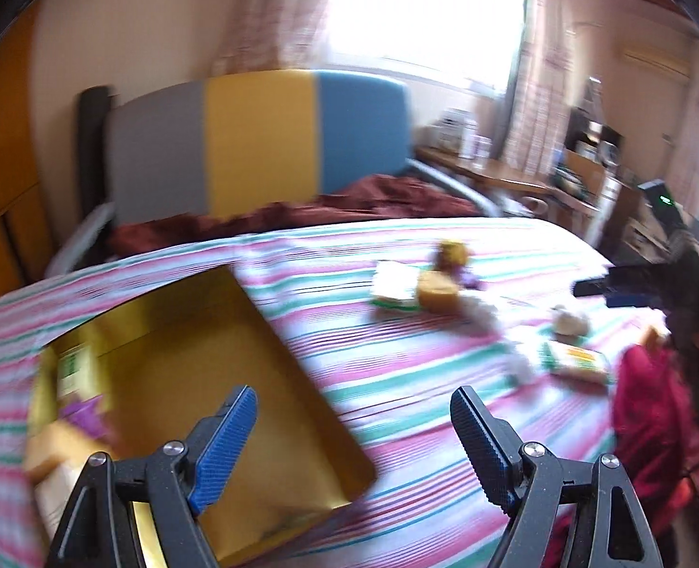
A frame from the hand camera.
<question>Where in the image can you see a gold tray?</question>
<answer>(202,355)</answer>
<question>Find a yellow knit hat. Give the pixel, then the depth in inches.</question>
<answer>can't see any yellow knit hat</answer>
